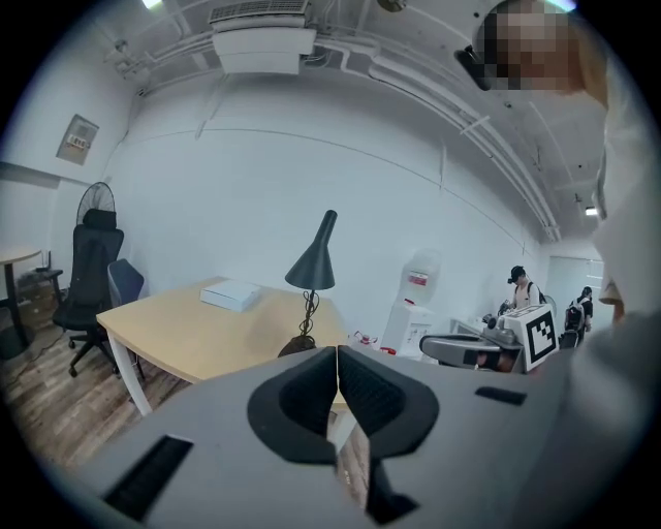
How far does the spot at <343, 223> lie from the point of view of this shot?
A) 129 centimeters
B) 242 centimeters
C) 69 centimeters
A
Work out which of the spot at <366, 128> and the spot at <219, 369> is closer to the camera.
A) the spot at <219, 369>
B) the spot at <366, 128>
A
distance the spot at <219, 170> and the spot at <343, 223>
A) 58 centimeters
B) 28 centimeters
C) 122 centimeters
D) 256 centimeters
C
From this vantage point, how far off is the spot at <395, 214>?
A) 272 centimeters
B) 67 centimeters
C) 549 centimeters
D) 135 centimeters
D
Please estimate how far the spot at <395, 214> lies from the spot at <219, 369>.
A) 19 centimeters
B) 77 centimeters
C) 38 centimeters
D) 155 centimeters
D
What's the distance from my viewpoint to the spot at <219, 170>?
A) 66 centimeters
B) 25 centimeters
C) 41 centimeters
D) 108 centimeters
D
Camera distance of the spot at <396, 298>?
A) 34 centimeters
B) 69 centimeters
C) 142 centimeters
C
